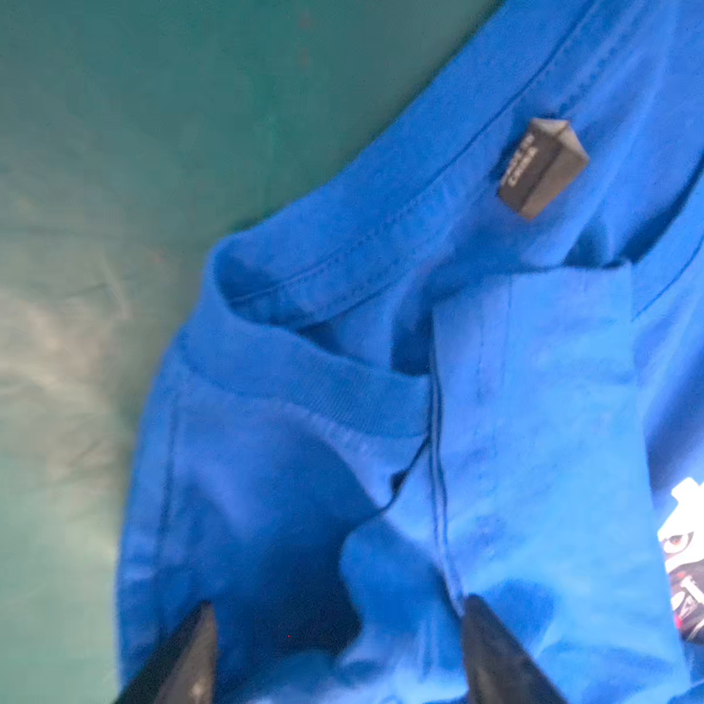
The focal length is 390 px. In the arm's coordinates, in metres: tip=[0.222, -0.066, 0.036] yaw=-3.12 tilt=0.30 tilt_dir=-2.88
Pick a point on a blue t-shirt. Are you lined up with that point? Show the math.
Blue t-shirt: pixel (579, 414)
Where the gripper would land: (332, 566)
Gap right in the image ≈ 0.067 m
Gap up in the image ≈ 0.032 m
Image right, in the arm's axes = (cos(yaw), sin(yaw)) = (cos(-3.12), sin(-3.12)) = (-1.000, -0.022)
Image up, in the arm's axes = (-sin(yaw), cos(yaw)) = (0.022, -1.000)
Move = gap right * image right + gap up * image up = 0.067 * (-1.000, -0.022) + 0.032 * (0.022, -1.000) = (-0.066, -0.033) m
Goal = tip + move = (0.222, -0.066) + (-0.066, -0.033) = (0.156, -0.099) m
Length of the move = sqrt((-0.066)^2 + (-0.033)^2) = 0.074 m
Lined up (within 0.02 m)? 0.074 >= 0.02, so no
